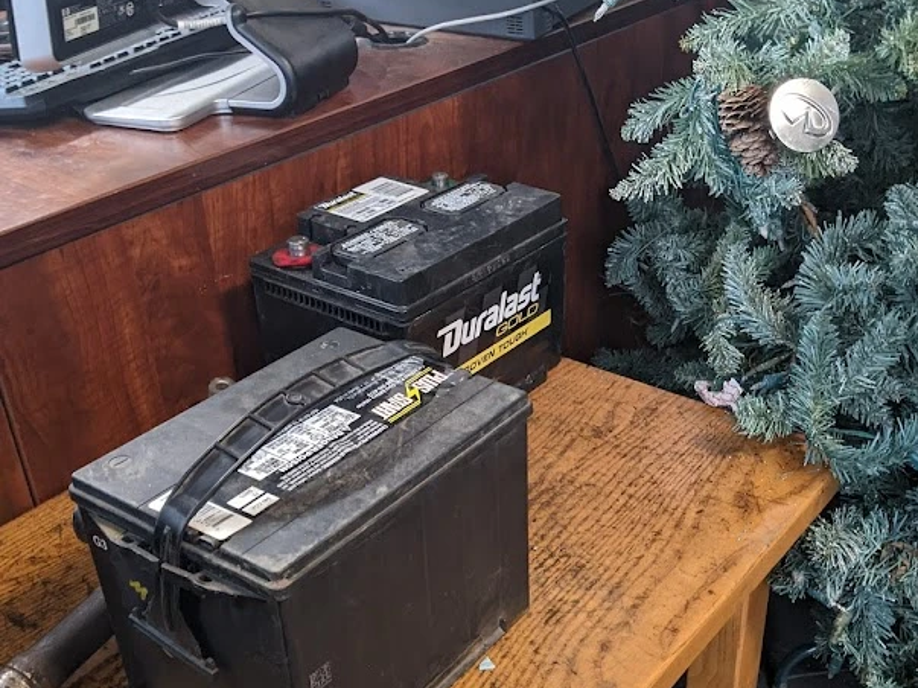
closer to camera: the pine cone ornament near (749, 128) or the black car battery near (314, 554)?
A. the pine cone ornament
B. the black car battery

B

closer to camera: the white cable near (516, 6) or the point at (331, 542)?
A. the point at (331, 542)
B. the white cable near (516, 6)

A

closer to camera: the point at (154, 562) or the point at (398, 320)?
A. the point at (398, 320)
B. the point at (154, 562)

B

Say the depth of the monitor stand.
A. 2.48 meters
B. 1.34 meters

B

